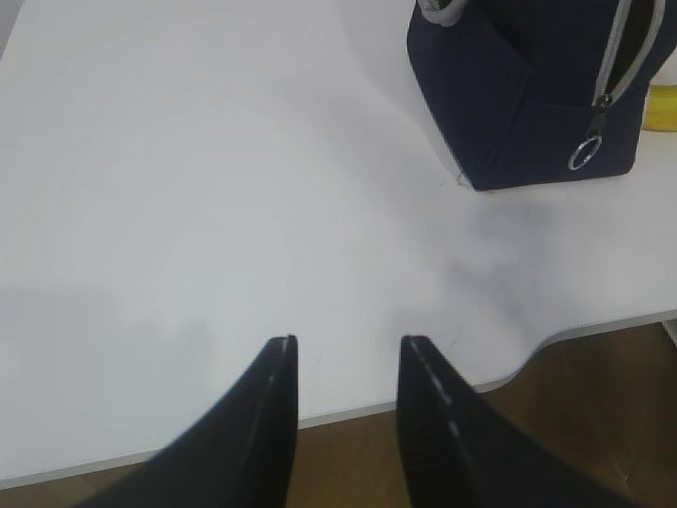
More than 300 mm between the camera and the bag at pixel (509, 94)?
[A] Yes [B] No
A
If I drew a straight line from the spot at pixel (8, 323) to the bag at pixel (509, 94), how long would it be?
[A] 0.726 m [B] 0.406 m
B
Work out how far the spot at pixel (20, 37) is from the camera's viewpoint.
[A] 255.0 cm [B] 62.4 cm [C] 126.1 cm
B
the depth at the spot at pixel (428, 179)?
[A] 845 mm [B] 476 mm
B
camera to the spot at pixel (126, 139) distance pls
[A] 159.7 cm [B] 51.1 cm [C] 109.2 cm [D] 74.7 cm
B
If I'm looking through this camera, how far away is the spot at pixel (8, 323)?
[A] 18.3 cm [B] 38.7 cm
B
